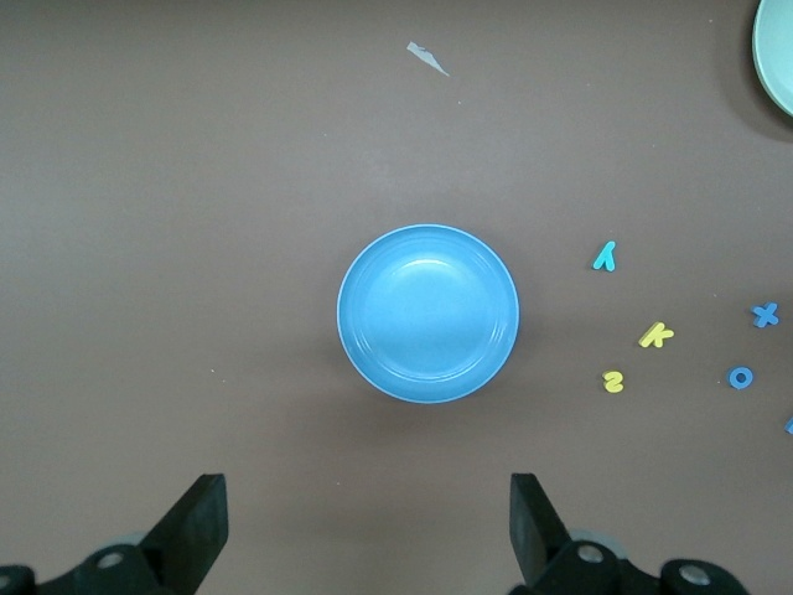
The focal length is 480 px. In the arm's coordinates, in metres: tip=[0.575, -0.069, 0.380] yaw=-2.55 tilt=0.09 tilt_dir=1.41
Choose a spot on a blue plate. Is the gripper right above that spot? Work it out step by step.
Blue plate: pixel (428, 315)
Spot straight below the gripper: (412, 305)
Offset right in the picture ≈ 0.017 m
Offset up in the picture ≈ -0.012 m
Picture right, in the arm's axes = (cos(yaw), sin(yaw)) = (cos(-2.55), sin(-2.55)) = (-0.830, -0.558)
Picture up, in the arm's axes = (-sin(yaw), cos(yaw)) = (0.558, -0.830)
Move = offset right × picture right + offset up × picture up = 0.017 × (-0.830, -0.558) + (-0.012) × (0.558, -0.830) = (-0.021, 0.000) m
Goal = tip + move = (0.575, -0.069) + (-0.021, 0.000) = (0.554, -0.069) m
Length of the move = √((-0.021)² + 0.000²) = 0.021 m
Lined up (within 0.02 m)? 0.021 ≥ 0.02, so no
